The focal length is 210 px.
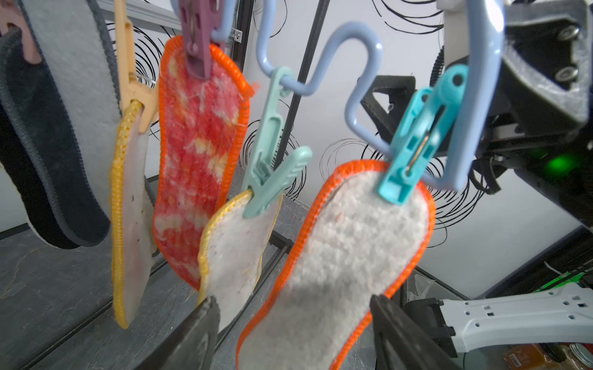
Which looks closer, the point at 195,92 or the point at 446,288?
the point at 195,92

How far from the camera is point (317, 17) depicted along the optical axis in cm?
32.6

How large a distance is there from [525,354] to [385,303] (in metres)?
0.708

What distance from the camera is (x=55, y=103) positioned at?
5.43 inches

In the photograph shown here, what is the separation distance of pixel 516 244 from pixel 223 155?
0.758 metres

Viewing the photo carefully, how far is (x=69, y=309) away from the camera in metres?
0.337

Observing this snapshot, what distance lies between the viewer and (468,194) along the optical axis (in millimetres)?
545

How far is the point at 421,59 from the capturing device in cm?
48.9

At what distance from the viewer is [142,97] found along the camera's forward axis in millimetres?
131

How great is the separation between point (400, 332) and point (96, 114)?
0.212 meters

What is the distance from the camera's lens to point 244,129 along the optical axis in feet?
0.396

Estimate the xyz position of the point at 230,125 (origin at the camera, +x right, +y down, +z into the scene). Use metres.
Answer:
(-0.037, -0.034, 0.121)

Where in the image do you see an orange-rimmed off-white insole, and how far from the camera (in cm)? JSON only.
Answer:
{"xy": [346, 249], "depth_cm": 10.3}

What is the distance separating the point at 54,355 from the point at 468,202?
0.867 metres

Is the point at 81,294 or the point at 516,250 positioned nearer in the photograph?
the point at 81,294

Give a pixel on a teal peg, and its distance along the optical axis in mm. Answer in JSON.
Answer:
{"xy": [417, 140], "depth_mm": 87}

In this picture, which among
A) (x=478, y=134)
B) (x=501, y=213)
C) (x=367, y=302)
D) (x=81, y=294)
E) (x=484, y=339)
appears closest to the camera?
(x=478, y=134)

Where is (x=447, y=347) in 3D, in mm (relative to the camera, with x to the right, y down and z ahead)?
(256, 249, 344)

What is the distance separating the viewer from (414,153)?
0.088 meters
